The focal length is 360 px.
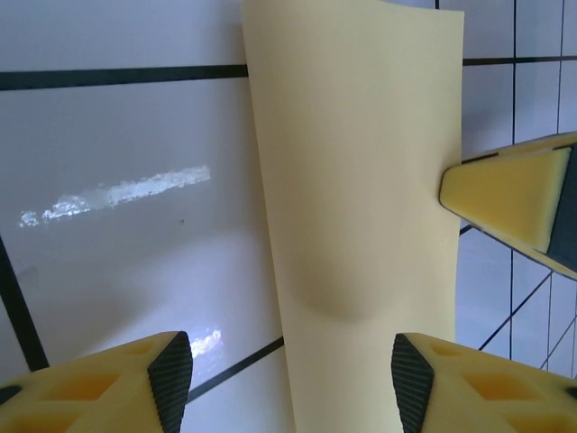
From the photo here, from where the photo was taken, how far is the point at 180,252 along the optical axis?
0.110 meters

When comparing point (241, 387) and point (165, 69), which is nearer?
point (165, 69)

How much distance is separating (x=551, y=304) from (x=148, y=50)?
0.434 meters

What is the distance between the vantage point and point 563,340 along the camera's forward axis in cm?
41.1

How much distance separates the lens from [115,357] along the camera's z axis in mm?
75

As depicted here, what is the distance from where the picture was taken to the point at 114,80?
3.66 inches

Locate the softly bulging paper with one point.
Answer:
(361,180)

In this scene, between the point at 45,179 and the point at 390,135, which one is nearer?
the point at 45,179

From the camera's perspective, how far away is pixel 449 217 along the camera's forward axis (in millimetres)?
150

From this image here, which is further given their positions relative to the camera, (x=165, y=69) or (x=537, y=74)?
(x=537, y=74)

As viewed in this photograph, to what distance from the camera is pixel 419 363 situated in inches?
3.04

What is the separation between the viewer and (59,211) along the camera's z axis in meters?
0.089

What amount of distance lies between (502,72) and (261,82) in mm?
204

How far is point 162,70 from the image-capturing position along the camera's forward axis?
0.100 meters

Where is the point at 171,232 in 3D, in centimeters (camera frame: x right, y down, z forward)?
(-3.5, 0.4, 10.7)

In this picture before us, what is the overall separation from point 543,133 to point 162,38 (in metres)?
0.319

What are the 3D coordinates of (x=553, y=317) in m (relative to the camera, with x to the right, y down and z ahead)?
(0.284, 0.105, 0.376)

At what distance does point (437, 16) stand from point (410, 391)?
12.5 centimetres
